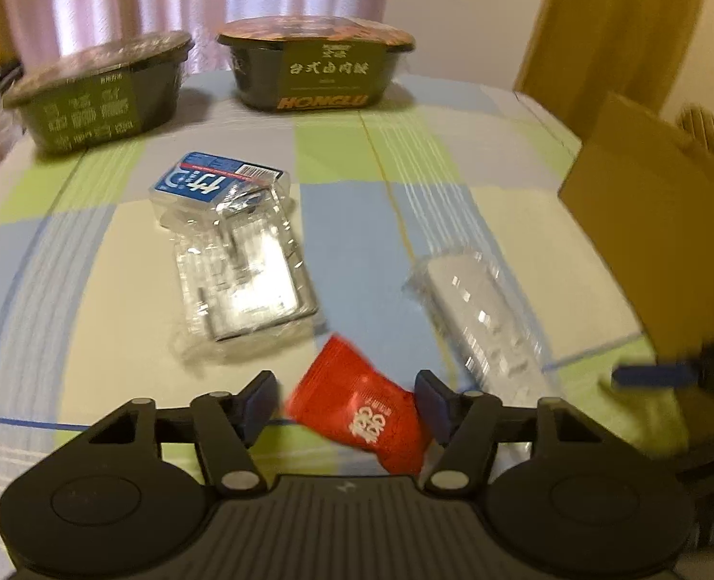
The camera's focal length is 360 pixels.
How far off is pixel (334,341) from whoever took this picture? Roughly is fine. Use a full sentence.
From where the picture was taken, pixel (334,341) is about 6 inches away.
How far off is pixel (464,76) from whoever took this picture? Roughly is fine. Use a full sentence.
From where the picture was taken, pixel (464,76) is about 26 inches away.
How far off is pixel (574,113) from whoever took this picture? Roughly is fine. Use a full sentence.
From where the picture was taken, pixel (574,113) is about 23 inches away.
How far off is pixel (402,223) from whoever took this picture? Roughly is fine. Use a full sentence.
From where the picture was taken, pixel (402,223) is about 10 inches away.
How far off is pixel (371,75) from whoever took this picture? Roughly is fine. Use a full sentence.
From where the picture was taken, pixel (371,75) is about 12 inches away.
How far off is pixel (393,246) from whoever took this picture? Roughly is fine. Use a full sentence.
From where the picture was taken, pixel (393,246) is about 9 inches away.
